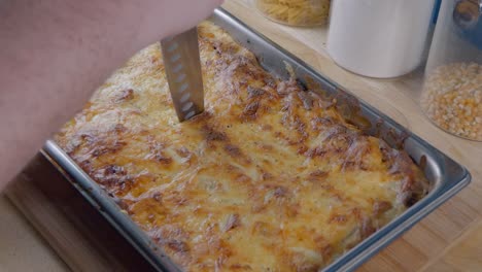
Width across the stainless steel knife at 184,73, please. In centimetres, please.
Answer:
3.9
